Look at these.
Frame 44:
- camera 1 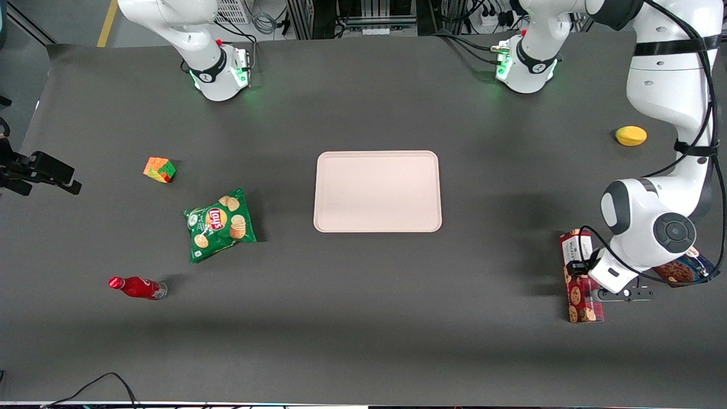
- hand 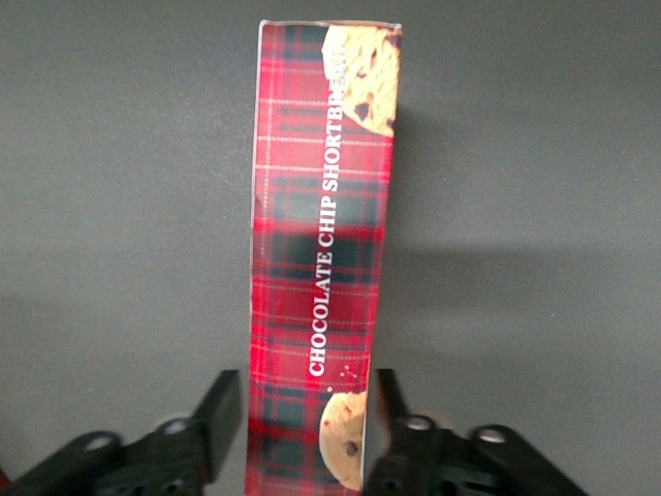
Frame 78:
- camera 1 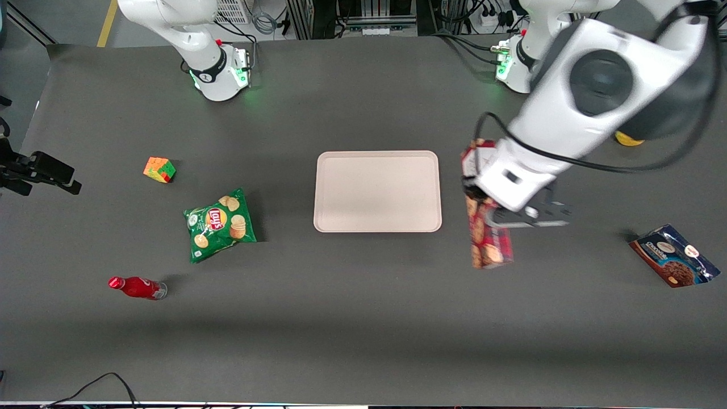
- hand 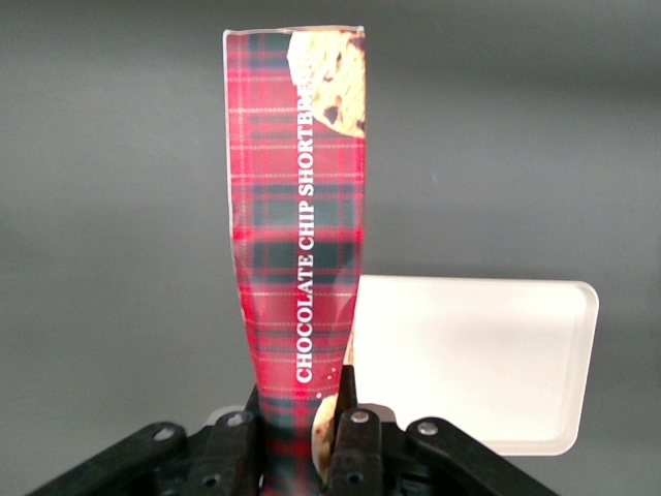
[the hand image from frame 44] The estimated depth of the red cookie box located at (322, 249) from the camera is 117 millimeters.
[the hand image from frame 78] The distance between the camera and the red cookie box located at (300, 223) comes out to 113 millimeters.
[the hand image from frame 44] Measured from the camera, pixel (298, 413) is 124 millimeters away.
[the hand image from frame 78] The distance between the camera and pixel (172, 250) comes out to 489 millimeters.
